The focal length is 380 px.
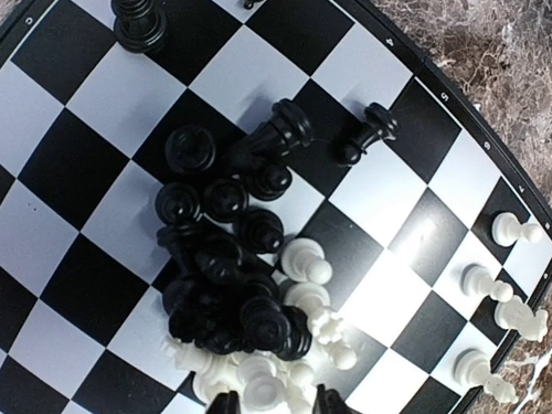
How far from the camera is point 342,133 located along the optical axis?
138 mm

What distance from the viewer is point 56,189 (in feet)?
0.387

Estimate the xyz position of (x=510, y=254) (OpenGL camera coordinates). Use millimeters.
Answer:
(116, -24, -163)

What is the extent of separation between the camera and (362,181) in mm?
142

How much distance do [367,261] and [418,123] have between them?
6.0cm

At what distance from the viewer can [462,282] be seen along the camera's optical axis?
0.157 metres

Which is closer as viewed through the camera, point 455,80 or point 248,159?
point 248,159

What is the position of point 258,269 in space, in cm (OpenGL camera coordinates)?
(-0.6, -2.1, -12.5)

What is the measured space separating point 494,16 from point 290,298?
0.185 metres

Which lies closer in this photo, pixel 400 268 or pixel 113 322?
pixel 113 322

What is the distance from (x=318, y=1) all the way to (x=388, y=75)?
40 millimetres

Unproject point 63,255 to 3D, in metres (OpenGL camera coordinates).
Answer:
(-0.076, -0.017, -0.120)

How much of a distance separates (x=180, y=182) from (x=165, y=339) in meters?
0.054

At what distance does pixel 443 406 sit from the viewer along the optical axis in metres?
0.163

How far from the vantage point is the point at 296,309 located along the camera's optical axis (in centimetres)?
12.3

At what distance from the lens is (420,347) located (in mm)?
155

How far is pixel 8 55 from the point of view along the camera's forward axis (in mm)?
109

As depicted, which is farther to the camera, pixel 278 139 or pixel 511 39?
pixel 511 39

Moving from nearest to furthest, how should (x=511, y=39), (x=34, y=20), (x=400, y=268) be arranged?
(x=34, y=20) → (x=400, y=268) → (x=511, y=39)

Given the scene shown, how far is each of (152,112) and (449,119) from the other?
0.120 meters

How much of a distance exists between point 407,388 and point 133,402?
121 mm

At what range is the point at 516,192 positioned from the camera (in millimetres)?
160

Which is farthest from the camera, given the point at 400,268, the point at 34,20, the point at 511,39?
the point at 511,39
